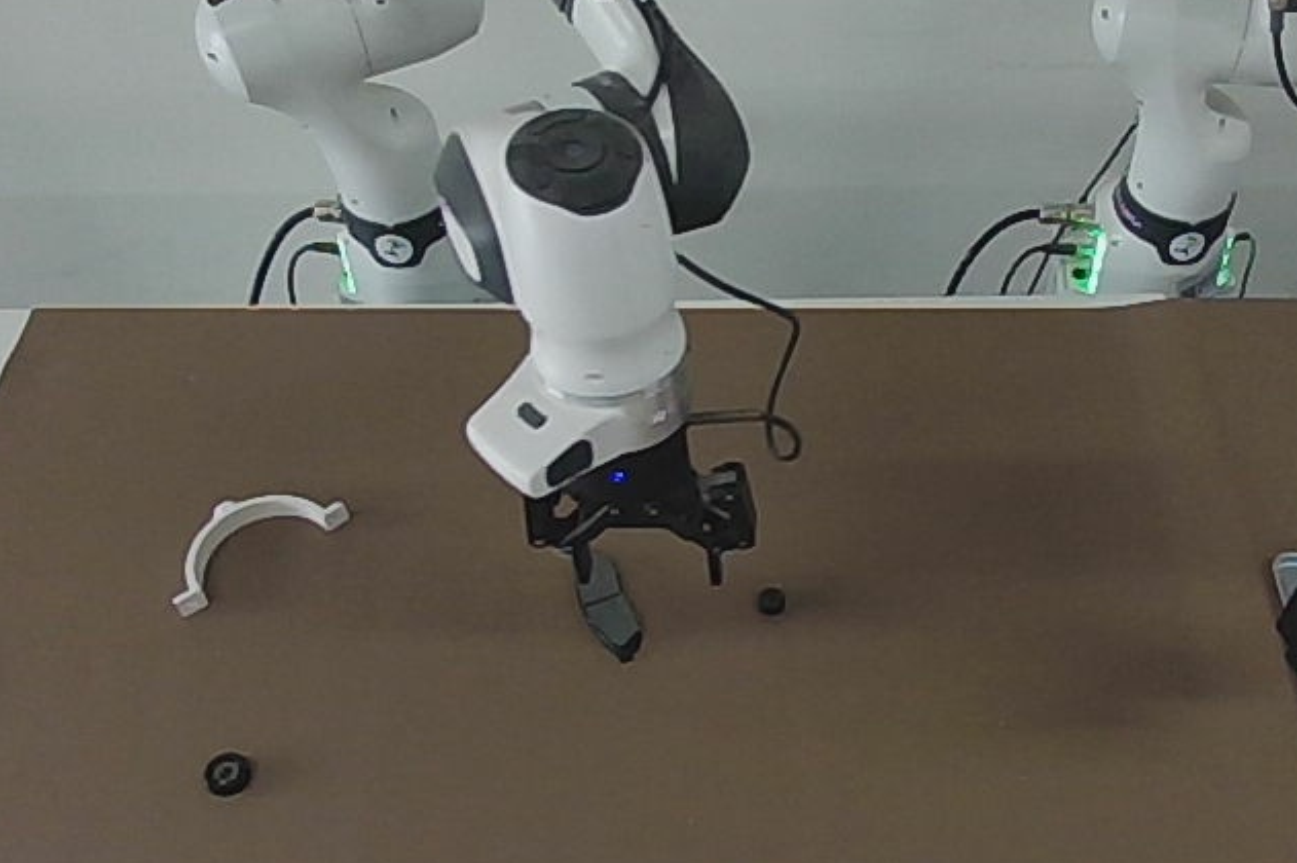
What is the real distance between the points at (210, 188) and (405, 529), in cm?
107.6
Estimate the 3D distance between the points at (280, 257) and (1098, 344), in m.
0.906
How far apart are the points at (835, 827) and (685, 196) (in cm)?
46.0
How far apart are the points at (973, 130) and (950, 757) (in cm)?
118.8
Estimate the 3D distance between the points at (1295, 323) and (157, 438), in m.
1.071
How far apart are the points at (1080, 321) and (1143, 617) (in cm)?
34.9
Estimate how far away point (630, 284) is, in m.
0.645
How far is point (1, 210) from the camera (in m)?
1.872
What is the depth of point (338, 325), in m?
1.214
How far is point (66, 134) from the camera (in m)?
1.772
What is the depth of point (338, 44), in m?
1.095
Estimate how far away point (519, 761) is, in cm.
94.9
